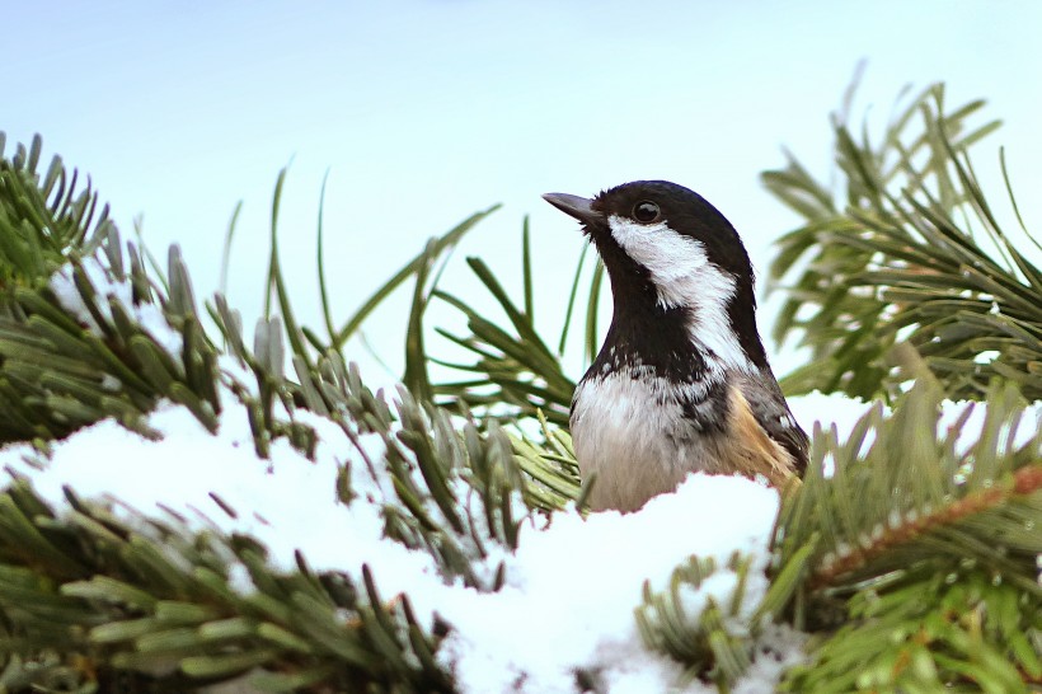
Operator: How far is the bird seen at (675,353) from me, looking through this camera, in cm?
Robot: 25.7 cm
